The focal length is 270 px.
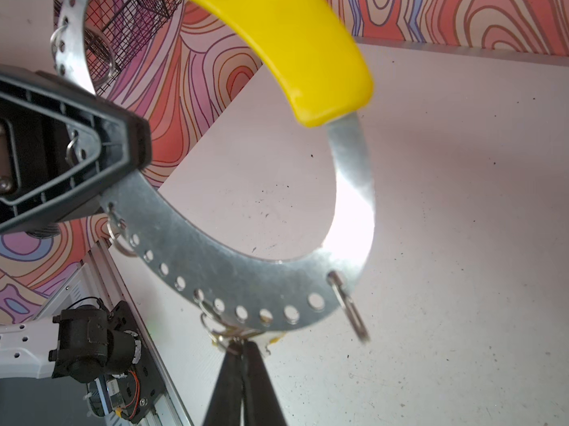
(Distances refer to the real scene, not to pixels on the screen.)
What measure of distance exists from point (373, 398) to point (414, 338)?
0.082 meters

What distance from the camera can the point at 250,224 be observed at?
0.503 m

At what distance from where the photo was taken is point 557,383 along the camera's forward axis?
31.2 centimetres

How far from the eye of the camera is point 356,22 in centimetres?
63.1

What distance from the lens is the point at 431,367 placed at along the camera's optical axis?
0.342 metres

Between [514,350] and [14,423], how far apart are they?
31.88 inches

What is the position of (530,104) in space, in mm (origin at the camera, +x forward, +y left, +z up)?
(443, -338, 145)

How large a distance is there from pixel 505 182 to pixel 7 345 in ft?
2.178

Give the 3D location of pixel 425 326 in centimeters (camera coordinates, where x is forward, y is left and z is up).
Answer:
(36.0, -16.1, -12.5)

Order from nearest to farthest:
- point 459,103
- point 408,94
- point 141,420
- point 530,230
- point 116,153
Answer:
point 116,153 → point 530,230 → point 141,420 → point 459,103 → point 408,94

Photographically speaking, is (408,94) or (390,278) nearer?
(390,278)

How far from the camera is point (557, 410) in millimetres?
305

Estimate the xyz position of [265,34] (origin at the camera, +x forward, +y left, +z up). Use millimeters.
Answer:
(65, 5, 41)

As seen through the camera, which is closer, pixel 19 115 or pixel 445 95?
pixel 19 115

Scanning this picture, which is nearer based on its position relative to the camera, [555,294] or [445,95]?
[555,294]

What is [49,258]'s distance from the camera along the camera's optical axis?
1.814 feet

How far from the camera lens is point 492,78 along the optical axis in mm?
480

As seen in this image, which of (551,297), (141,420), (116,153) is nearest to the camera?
(116,153)

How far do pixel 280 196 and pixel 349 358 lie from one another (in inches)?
10.29

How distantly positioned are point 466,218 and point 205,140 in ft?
1.755

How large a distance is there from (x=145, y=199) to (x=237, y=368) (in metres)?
0.061

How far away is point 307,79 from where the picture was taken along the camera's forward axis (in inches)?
2.60

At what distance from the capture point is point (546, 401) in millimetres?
309
